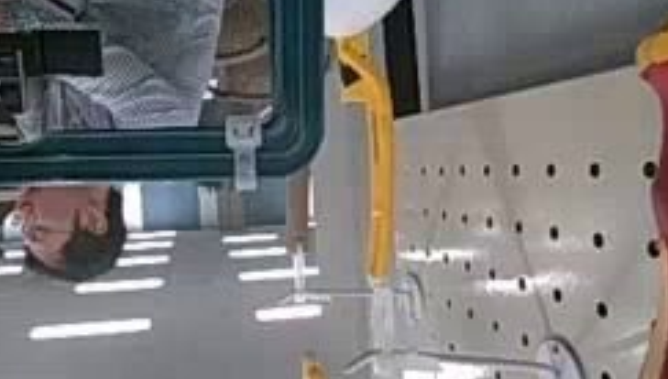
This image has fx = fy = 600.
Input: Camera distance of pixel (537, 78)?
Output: about 345 mm
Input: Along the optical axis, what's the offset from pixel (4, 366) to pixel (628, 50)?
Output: about -3003 mm
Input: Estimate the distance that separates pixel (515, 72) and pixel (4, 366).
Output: about 3724 mm
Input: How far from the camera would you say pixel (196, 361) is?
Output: about 3414 mm
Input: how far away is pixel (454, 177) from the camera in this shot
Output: about 381 mm
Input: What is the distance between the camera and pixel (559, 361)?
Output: about 290 mm
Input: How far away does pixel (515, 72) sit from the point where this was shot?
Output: about 366 mm
